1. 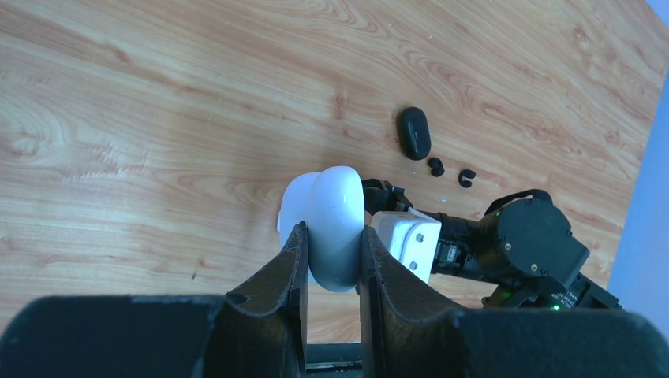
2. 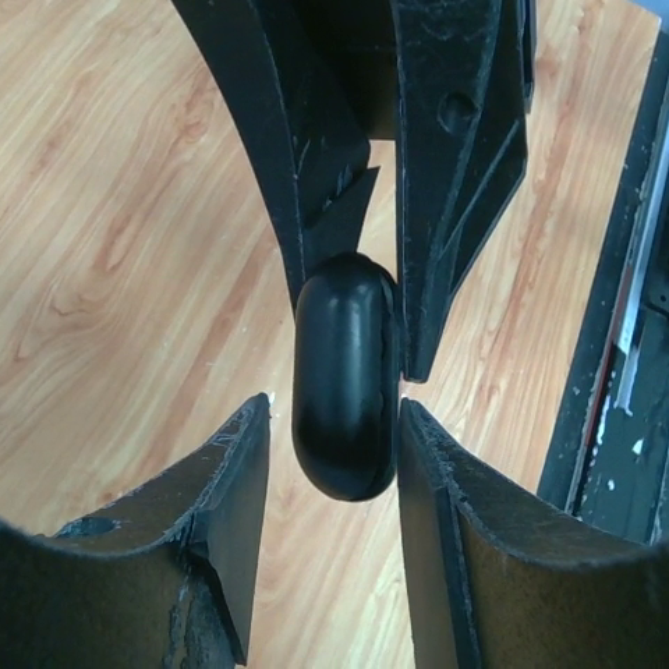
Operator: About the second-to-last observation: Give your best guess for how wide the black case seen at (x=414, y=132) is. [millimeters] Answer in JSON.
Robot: {"estimate_mm": 38}
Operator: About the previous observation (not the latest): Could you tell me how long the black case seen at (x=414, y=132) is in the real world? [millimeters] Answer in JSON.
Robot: {"estimate_mm": 67}
